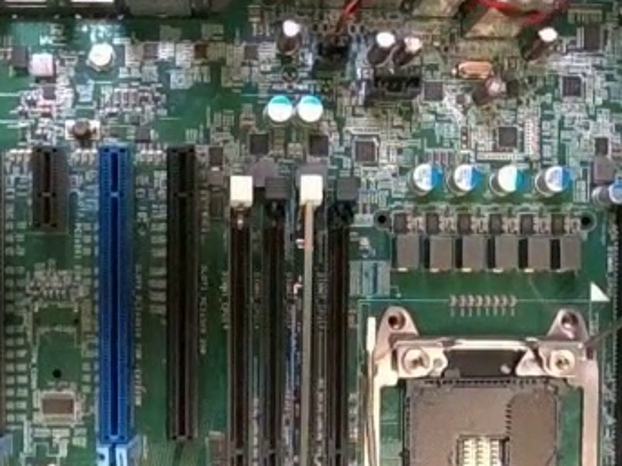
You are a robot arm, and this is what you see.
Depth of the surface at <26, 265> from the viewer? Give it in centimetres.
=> 21.8 centimetres
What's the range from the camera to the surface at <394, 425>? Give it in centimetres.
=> 22.7 centimetres
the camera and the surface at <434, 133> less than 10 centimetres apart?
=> no
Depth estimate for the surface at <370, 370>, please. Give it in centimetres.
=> 22.6 centimetres
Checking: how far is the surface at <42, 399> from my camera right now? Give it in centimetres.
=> 21.5 centimetres
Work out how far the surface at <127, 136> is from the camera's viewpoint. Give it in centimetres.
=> 22.6 centimetres
